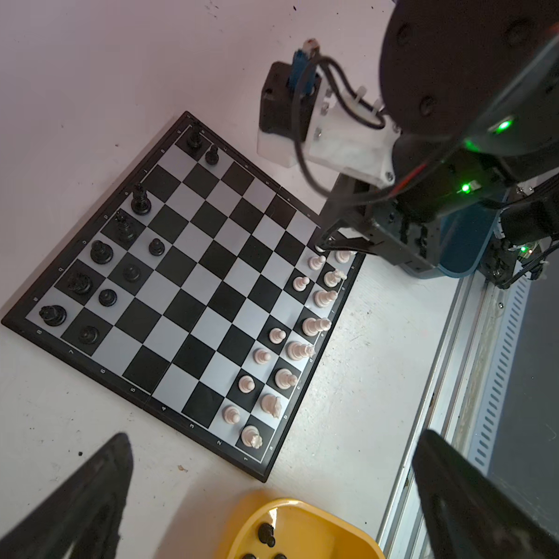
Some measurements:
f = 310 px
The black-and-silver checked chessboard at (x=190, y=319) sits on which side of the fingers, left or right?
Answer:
left
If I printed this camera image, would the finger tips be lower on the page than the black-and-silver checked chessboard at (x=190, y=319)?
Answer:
yes
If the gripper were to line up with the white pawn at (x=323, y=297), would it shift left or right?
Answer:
right
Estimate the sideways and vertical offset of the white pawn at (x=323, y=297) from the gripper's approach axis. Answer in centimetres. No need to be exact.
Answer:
7 right, 10 down
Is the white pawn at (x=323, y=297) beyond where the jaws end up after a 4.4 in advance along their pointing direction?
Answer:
yes
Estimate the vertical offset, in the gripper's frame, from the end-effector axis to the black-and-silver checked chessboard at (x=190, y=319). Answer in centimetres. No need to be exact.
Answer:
10 down
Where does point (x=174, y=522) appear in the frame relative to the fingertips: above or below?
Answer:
below
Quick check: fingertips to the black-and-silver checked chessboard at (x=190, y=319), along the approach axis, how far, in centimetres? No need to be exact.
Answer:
21
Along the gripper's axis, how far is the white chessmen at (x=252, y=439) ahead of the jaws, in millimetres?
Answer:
140
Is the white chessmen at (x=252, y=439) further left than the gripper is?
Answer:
yes
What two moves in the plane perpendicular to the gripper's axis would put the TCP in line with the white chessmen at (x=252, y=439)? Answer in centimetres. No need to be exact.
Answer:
2 left, 18 down
